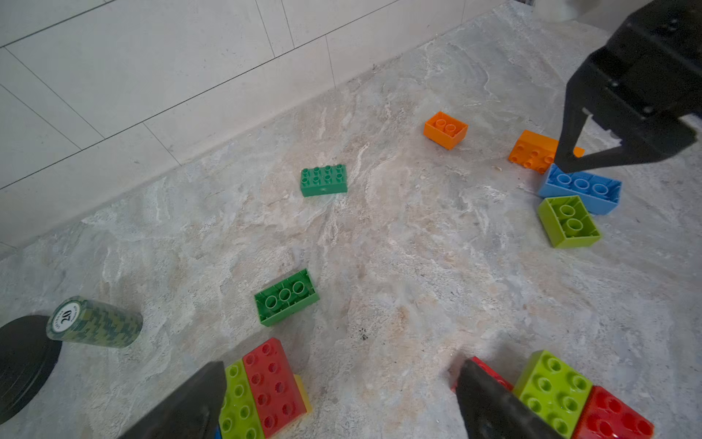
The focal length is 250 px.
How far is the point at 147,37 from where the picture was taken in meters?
0.330

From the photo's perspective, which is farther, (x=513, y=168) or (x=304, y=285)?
(x=513, y=168)

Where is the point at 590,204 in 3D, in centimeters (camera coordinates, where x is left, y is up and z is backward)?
(-26.0, 2.4, -25.6)

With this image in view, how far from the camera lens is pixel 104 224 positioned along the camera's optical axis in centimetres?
38.7

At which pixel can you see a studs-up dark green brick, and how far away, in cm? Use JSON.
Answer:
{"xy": [323, 181], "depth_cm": 32.8}

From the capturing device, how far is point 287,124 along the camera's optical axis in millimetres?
431

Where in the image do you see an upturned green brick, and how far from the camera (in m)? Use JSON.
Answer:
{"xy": [286, 296], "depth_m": 0.266}

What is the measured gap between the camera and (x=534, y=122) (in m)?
0.339

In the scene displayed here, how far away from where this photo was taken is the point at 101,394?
0.261 meters

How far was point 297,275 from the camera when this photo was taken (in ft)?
0.872

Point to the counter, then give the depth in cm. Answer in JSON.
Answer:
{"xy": [399, 266], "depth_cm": 27.3}

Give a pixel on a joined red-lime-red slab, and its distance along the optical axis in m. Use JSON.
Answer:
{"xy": [562, 399], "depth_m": 0.170}

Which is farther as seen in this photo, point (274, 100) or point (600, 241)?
point (274, 100)

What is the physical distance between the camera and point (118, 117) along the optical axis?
370mm

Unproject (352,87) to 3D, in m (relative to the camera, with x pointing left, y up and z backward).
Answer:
(-0.020, 0.243, -0.452)

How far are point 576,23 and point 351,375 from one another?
0.639 meters

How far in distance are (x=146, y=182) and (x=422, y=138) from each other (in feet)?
1.568

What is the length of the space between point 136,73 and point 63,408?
39.5cm

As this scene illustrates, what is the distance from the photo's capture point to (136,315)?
0.292 m

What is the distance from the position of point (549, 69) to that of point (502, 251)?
12.62 inches

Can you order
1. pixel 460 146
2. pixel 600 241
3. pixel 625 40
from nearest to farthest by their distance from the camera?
pixel 625 40 → pixel 600 241 → pixel 460 146
